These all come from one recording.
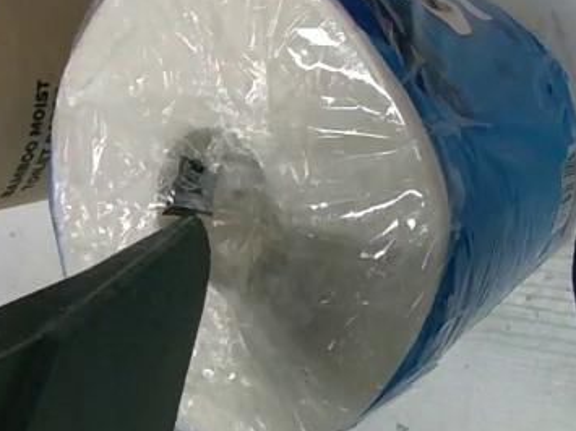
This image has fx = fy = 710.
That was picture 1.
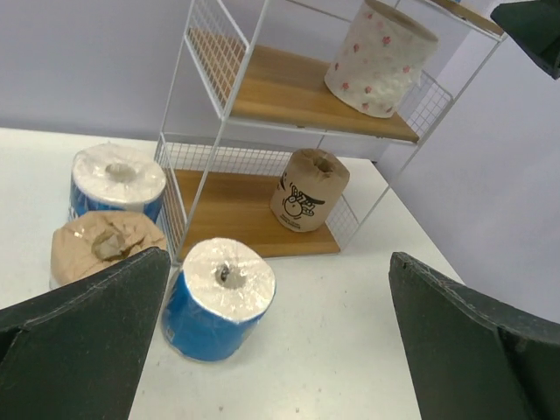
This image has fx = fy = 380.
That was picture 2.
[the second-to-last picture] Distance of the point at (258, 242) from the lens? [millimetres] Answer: about 148 millimetres
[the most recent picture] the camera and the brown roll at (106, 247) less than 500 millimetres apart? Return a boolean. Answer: true
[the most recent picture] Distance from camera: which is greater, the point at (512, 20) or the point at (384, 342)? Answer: the point at (384, 342)
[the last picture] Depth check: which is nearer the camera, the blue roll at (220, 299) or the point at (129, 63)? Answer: the blue roll at (220, 299)
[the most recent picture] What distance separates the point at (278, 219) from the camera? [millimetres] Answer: about 660 millimetres
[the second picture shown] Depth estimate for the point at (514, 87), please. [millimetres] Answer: about 726 millimetres
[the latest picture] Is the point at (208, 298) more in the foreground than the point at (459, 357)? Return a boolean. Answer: false
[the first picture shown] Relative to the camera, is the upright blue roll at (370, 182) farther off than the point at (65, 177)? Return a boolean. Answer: false
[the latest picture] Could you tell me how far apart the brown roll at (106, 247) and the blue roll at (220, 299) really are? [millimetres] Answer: about 126 millimetres
